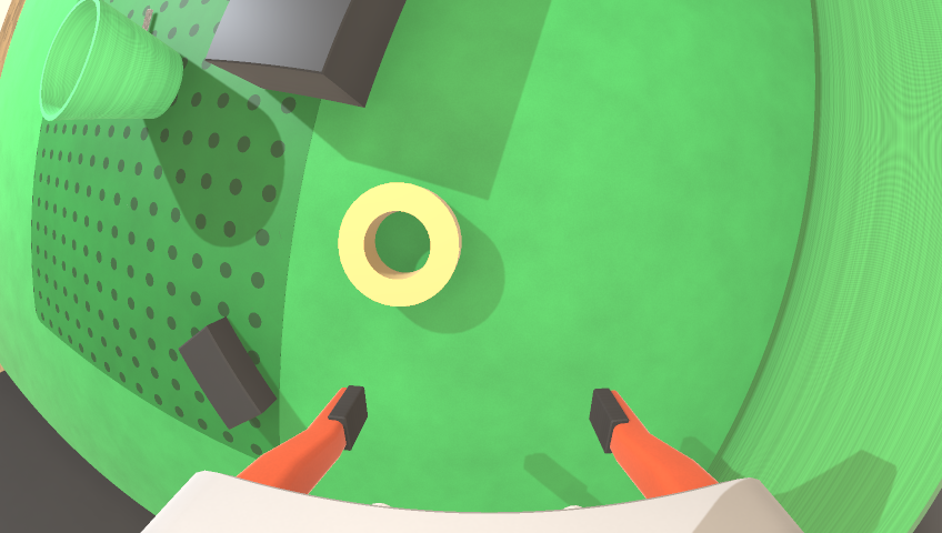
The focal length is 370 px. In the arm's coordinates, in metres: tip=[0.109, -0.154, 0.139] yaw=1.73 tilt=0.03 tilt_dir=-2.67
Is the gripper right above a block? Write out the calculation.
Block: pixel (227, 373)
Where the gripper would land: (480, 343)
Offset right in the picture ≈ -0.147 m
Offset up in the picture ≈ -0.020 m
Picture right, in the arm's axes = (cos(yaw), sin(yaw)) = (cos(1.73), sin(1.73)) = (-0.159, 0.987)
Picture up, in the arm's axes = (-sin(yaw), cos(yaw)) = (-0.987, -0.159)
Move = offset right × picture right + offset up × picture up = -0.147 × (-0.159, 0.987) + (-0.020) × (-0.987, -0.159) = (0.043, -0.142) m
New position = tip + move = (0.109, -0.154) + (0.043, -0.142) = (0.152, -0.296) m
Distance to move = √(0.043² + (-0.142)²) = 0.148 m
Lined up (within 0.02 m)? 0.148 ≥ 0.02, so no
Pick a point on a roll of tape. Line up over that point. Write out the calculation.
Roll of tape: pixel (367, 255)
Where the gripper would land: (480, 343)
Offset right in the picture ≈ -0.054 m
Offset up in the picture ≈ 0.048 m
Picture right, in the arm's axes = (cos(yaw), sin(yaw)) = (cos(1.73), sin(1.73)) = (-0.159, 0.987)
Picture up, in the arm's axes = (-sin(yaw), cos(yaw)) = (-0.987, -0.159)
Move = offset right × picture right + offset up × picture up = -0.054 × (-0.159, 0.987) + 0.048 × (-0.987, -0.159) = (-0.039, -0.061) m
New position = tip + move = (0.109, -0.154) + (-0.039, -0.061) = (0.070, -0.215) m
Distance to move = √((-0.039)² + (-0.061)²) = 0.072 m
Lined up before the move (within 0.02 m)? 0.072 ≥ 0.02, so no
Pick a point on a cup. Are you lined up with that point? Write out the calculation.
Cup: pixel (118, 74)
Where the gripper would land: (480, 343)
Offset right in the picture ≈ -0.196 m
Offset up in the picture ≈ 0.154 m
Picture right, in the arm's axes = (cos(yaw), sin(yaw)) = (cos(1.73), sin(1.73)) = (-0.159, 0.987)
Picture up, in the arm's axes = (-sin(yaw), cos(yaw)) = (-0.987, -0.159)
Move = offset right × picture right + offset up × picture up = -0.196 × (-0.159, 0.987) + 0.154 × (-0.987, -0.159) = (-0.121, -0.218) m
New position = tip + move = (0.109, -0.154) + (-0.121, -0.218) = (-0.012, -0.372) m
Distance to move = √((-0.121)² + (-0.218)²) = 0.249 m
Lined up (within 0.02 m)? 0.249 ≥ 0.02, so no
